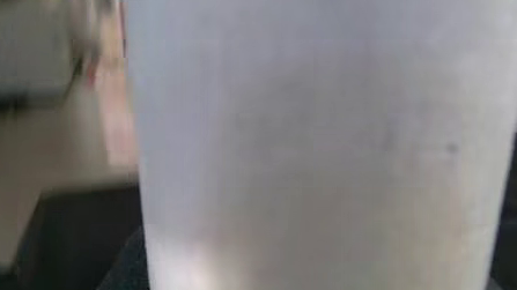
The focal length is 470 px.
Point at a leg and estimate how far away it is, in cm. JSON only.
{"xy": [332, 159], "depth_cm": 5.4}
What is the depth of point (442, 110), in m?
0.053
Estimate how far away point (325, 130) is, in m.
0.053
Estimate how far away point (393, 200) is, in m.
0.055
